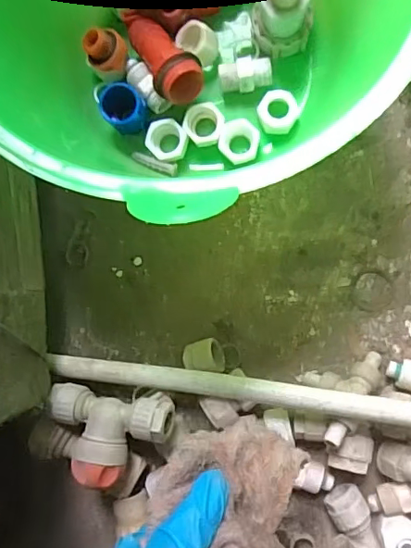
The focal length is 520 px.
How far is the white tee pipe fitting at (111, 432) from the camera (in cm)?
36.4
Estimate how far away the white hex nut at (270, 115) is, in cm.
39.8
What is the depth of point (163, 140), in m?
0.394
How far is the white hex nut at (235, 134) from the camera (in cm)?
39.8
